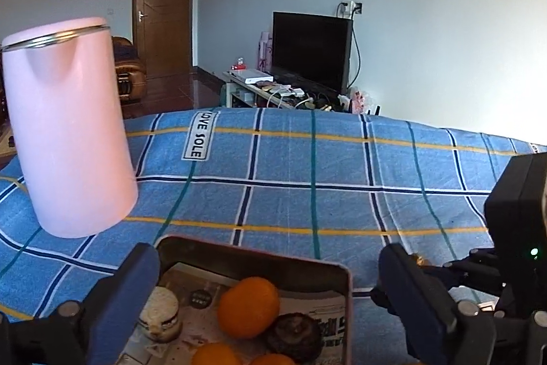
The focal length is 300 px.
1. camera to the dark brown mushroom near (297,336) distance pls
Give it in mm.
173mm
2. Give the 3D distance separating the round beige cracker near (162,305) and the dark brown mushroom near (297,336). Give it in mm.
95mm
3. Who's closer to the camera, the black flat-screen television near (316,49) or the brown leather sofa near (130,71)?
the black flat-screen television
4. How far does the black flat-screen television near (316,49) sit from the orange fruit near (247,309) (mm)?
1745mm
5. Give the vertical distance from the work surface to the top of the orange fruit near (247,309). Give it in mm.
42mm
